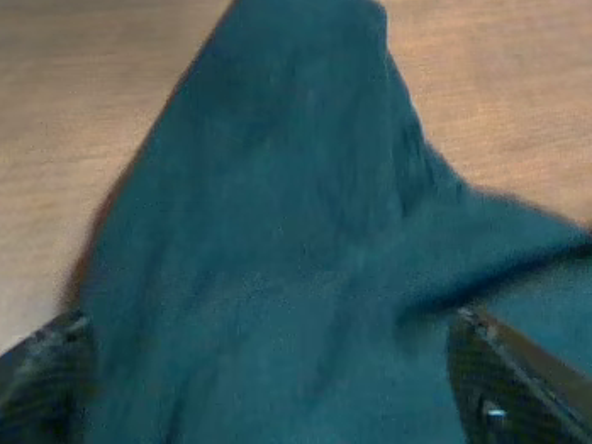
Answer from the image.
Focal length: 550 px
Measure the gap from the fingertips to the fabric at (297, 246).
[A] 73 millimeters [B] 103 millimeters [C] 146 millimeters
C
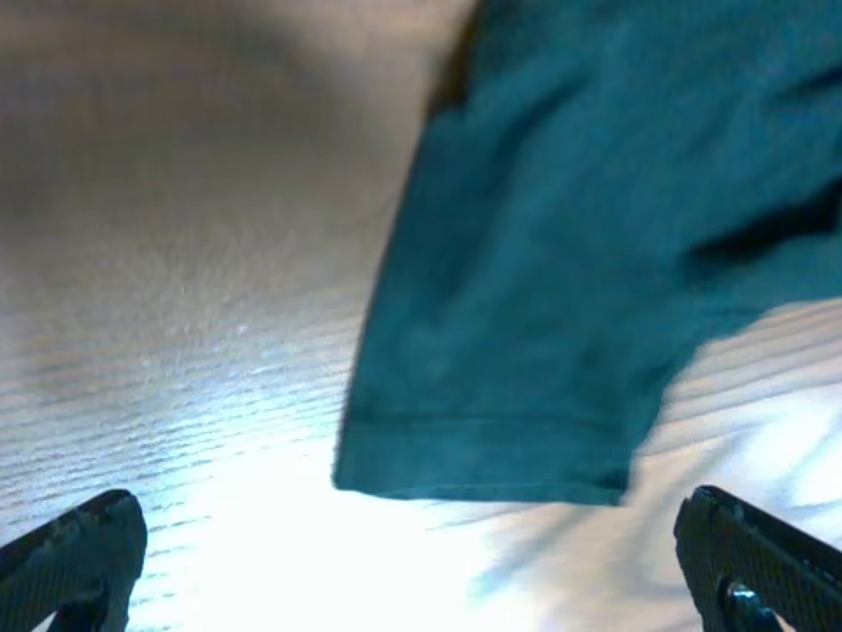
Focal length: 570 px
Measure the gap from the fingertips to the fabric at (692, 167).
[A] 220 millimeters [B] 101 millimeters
A
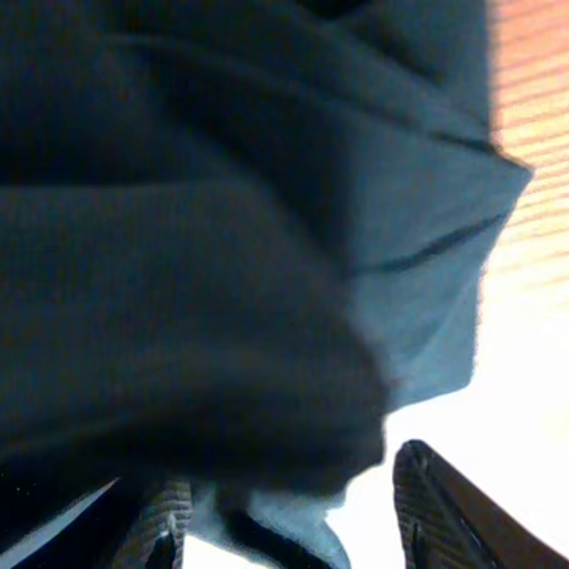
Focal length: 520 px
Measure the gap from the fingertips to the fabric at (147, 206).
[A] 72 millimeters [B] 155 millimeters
A
